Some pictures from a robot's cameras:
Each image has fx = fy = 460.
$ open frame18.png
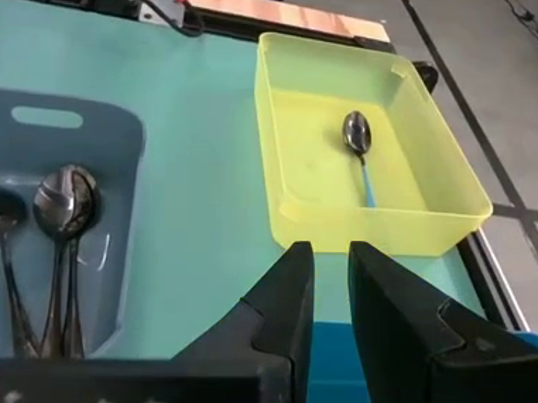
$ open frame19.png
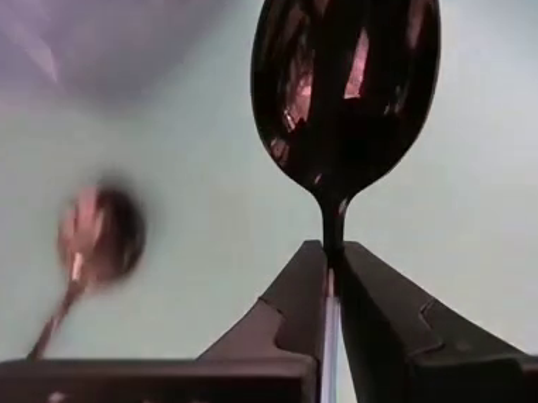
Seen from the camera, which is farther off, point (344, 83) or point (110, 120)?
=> point (110, 120)
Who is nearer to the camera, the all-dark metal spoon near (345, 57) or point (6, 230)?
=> all-dark metal spoon near (345, 57)
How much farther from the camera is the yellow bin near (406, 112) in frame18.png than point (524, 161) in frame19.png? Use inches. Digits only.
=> 12.3
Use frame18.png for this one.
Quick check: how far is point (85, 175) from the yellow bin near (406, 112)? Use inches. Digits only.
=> 13.8
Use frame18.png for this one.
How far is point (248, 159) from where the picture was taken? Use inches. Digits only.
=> 17.8
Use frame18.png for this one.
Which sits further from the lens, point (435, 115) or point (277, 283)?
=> point (435, 115)
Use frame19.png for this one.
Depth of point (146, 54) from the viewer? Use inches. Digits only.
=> 8.6
